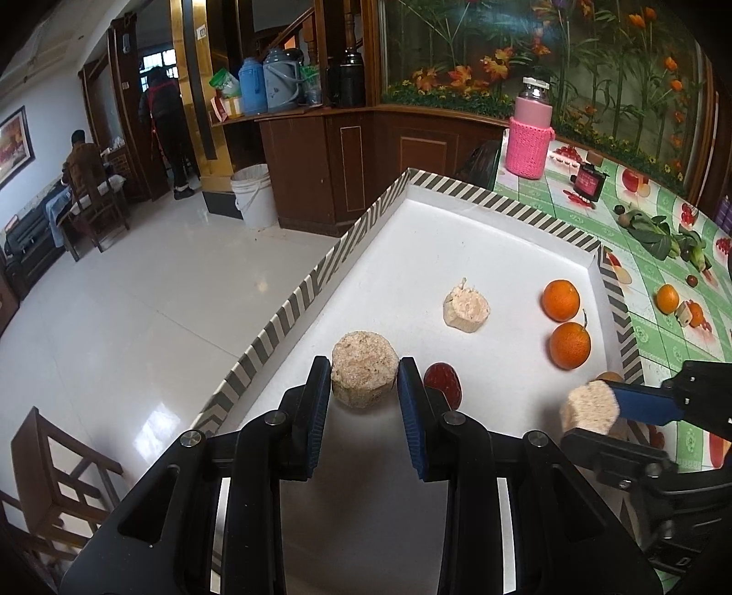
Prompt: Along the viewing direction, how far away is pixel (152,158)?
Response: 230.6 centimetres

Prompt: need distance pixel (482,170) to pixel (417,315)
Response: 35.5 centimetres

Prompt: How far is pixel (232,174) from me, looking through this camera?
Response: 166.6 centimetres

Prompt: Q: distance between pixel (555,189) and pixel (379,501)?
Response: 52.1 centimetres

Prompt: Looking at this photo, is pixel (555,189) or pixel (379,501) farther from where the picture was taken?
Response: pixel (555,189)

Prompt: Guess how far pixel (417,315) is from the lens.
Response: 18.3 centimetres

